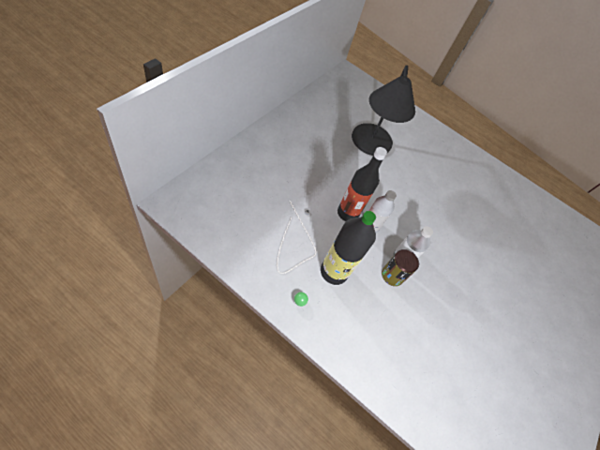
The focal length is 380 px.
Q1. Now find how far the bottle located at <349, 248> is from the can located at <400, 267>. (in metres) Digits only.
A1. 0.21

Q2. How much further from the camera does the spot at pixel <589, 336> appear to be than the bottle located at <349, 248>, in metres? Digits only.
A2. 0.25

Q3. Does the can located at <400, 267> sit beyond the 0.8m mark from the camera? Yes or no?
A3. Yes.

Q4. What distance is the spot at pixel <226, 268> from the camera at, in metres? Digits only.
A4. 1.07

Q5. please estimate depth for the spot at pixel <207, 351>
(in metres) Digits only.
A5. 1.72

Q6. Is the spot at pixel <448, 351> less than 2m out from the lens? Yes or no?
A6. Yes.

